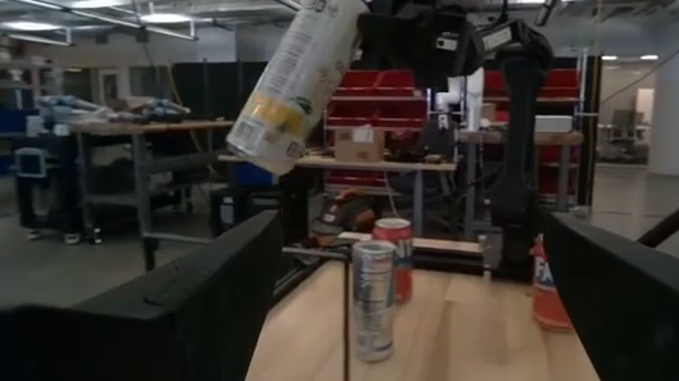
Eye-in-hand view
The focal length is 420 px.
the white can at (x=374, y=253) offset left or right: 26 mm left
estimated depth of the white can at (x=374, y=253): 491 mm
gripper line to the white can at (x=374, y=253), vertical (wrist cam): 213 mm down
